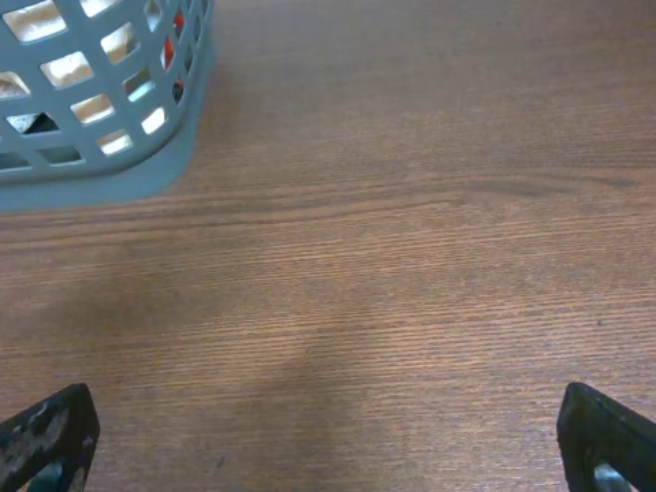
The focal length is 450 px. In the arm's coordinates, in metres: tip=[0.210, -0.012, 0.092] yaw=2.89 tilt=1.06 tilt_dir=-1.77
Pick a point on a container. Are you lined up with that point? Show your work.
Container: at (36, 151)
Where the gripper would land, going straight down: (357, 483)
Error right in the picture: about -0.168 m
Error up in the picture: about 0.154 m
Picture right, in the arm's axes = (cos(yaw), sin(yaw)) = (cos(2.89), sin(2.89)) = (-0.969, 0.249)
Picture up, in the arm's axes = (-sin(yaw), cos(yaw)) = (-0.249, -0.969)
Move = error right * picture right + error up * picture up = -0.168 * (-0.969, 0.249) + 0.154 * (-0.249, -0.969) = (0.124, -0.191) m
Target = tip + move = (0.210, -0.012) + (0.124, -0.191) = (0.334, -0.203) m
Distance to move = sqrt(0.124^2 + (-0.191)^2) = 0.228 m
Lined up (within 0.02 m)? 0.228 >= 0.02, so no
